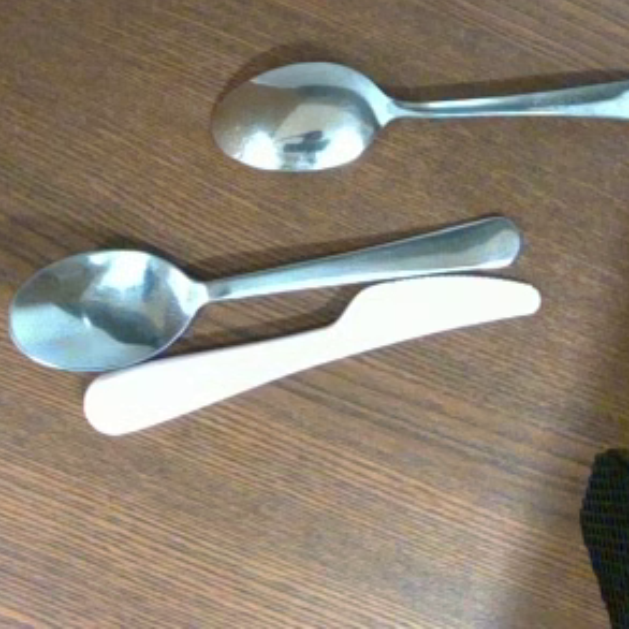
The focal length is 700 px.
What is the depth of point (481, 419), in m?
0.265
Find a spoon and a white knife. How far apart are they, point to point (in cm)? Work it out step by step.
Spoon: at (297, 123), depth ≈ 26.5 cm
White knife: at (155, 391), depth ≈ 25.2 cm
Gap in the image plane ≈ 11.2 cm
Depth gap = 26.5 - 25.2 = 1.3 cm
Straight-line distance = √(gap in the image plane² + depth gap²) = √(11.2² + 1.3²) = 11.3 cm
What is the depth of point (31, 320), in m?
0.231
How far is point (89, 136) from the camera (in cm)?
26.6
